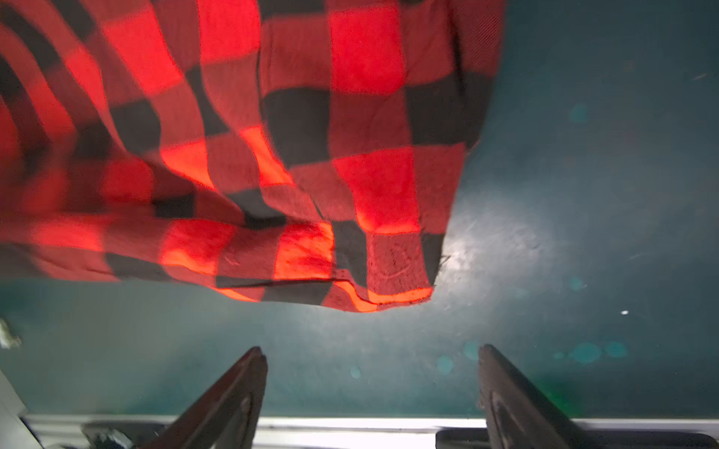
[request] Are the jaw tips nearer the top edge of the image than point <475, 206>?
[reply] No.
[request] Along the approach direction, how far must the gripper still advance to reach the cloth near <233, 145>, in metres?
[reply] Estimated 0.115 metres.
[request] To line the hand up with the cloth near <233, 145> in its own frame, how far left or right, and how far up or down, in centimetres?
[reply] The gripper should go 8.7 centimetres left and 5.1 centimetres up.
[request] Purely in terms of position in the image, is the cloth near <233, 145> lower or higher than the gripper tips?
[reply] The cloth near <233, 145> is higher in the image.
